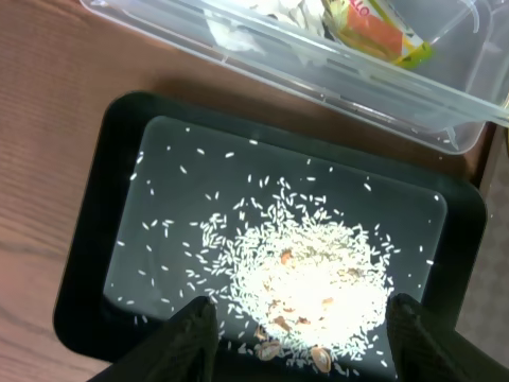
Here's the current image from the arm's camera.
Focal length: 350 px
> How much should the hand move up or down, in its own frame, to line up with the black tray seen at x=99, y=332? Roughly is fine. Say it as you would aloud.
Down six inches
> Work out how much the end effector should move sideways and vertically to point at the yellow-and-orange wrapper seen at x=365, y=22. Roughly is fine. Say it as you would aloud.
Right two inches; up three inches
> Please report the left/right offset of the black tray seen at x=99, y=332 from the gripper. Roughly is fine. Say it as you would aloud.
Left six inches
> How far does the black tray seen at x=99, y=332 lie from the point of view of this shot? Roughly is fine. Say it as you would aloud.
Ten inches
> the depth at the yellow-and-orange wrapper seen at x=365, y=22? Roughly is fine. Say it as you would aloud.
Ten inches
